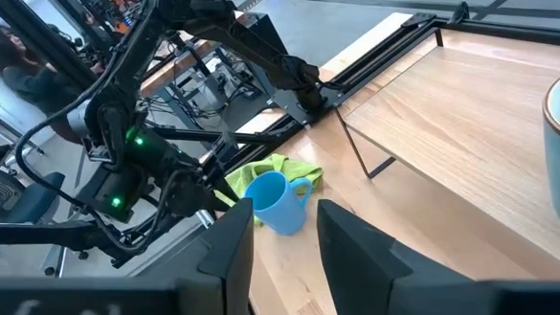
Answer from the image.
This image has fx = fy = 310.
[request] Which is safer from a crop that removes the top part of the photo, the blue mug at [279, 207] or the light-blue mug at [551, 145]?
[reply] the blue mug
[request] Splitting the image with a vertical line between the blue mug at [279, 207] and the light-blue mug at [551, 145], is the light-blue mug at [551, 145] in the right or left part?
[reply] right
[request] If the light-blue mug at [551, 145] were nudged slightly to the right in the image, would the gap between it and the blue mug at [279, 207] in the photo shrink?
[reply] no
